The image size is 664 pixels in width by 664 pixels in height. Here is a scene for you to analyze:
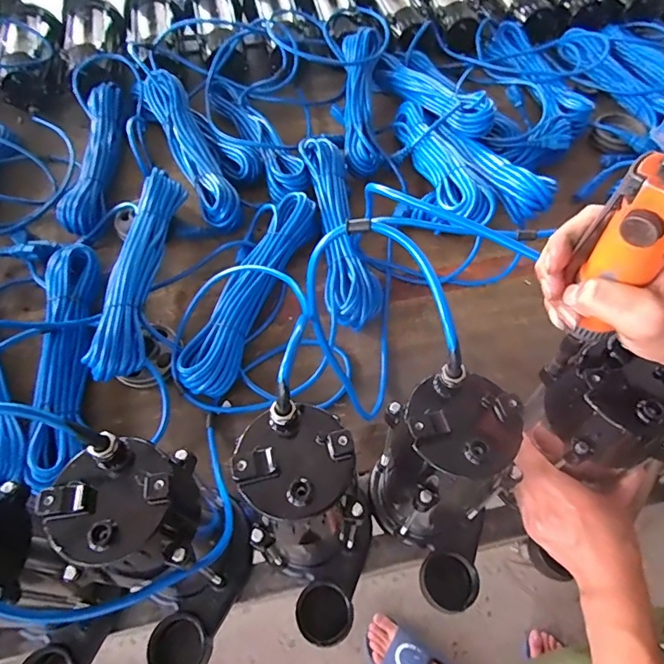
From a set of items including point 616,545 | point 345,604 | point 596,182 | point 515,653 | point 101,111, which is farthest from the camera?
point 515,653

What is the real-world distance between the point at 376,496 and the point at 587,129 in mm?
786

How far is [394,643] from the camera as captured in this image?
1122 mm

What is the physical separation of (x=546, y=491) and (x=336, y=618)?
230 millimetres

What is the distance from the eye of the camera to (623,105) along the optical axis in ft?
2.994

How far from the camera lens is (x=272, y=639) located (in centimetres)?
114.8

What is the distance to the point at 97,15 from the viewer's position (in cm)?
100.9

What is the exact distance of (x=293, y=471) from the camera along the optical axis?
33.5 cm

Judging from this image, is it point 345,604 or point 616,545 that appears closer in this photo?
point 616,545

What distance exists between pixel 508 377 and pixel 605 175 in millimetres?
417

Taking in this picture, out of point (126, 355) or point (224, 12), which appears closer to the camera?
point (126, 355)

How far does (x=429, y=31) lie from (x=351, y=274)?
2.143ft

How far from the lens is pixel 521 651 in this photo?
3.683 ft

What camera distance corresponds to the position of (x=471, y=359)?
2.118 ft

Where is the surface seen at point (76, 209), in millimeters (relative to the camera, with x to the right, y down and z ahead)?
(-400, -192, 747)

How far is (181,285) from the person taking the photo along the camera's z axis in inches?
28.18

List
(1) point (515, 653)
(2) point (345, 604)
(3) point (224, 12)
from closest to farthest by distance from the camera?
1. (2) point (345, 604)
2. (3) point (224, 12)
3. (1) point (515, 653)

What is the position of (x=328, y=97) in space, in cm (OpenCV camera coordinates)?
(-0.8, -47.5, 96.6)

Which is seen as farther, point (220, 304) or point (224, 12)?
point (224, 12)

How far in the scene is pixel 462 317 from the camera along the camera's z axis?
2.226ft

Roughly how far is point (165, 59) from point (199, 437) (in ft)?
2.463

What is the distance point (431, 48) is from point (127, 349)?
0.866 m

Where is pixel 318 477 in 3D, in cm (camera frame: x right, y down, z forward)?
(-1.0, 10.2, 33.3)
